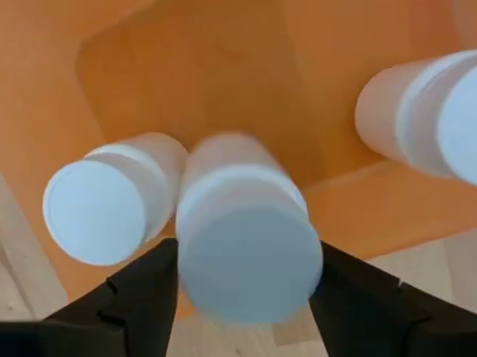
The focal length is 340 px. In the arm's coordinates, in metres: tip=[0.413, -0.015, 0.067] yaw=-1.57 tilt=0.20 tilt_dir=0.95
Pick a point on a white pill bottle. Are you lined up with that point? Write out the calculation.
White pill bottle: pixel (242, 239)
Going straight down, the gripper lands at: (239, 250)
Error right in the picture ≈ 0.002 m
Error up in the picture ≈ 0.013 m
Picture right, in the arm's axes = (cos(yaw), sin(yaw)) = (cos(-1.57), sin(-1.57)) = (0.001, -1.000)
Picture up, in the arm's axes = (-sin(yaw), cos(yaw)) = (1.000, 0.001)
Move = error right * picture right + error up * picture up = 0.002 * (0.001, -1.000) + 0.013 * (1.000, 0.001) = (0.013, -0.002) m
New position = tip + move = (0.413, -0.015) + (0.013, -0.002) = (0.426, -0.017) m
Distance to move = sqrt(0.013^2 + (-0.002)^2) = 0.013 m
Lined up (within 0.02 m)? 0.013 < 0.02, so yes
